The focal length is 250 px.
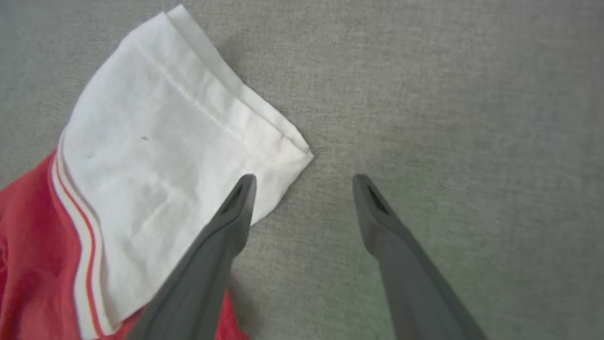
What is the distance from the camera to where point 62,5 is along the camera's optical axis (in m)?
0.168

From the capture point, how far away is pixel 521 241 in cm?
10.6

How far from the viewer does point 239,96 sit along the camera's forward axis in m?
0.127

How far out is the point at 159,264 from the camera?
0.116m

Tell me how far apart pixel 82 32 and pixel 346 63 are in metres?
0.185

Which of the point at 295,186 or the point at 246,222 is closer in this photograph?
the point at 246,222

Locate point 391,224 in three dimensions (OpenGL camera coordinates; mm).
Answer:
(30, -18, -81)

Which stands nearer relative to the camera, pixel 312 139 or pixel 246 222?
pixel 246 222

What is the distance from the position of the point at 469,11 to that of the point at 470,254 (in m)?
0.122

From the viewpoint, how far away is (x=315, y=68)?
12.9 cm

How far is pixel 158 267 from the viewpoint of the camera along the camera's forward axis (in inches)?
4.57

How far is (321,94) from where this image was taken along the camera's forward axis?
127 mm

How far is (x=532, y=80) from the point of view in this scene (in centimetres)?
11.3

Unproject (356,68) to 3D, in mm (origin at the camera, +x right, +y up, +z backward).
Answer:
(29, 53, -126)

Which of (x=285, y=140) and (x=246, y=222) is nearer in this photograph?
(x=246, y=222)

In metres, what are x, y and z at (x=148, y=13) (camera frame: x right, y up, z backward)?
(-0.101, 0.103, -0.153)

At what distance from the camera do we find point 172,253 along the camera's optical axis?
0.118 metres

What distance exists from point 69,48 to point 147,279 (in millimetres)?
170

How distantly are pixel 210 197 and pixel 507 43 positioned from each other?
0.169 m

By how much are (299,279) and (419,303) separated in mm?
69

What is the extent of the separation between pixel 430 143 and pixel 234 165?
3.83 inches
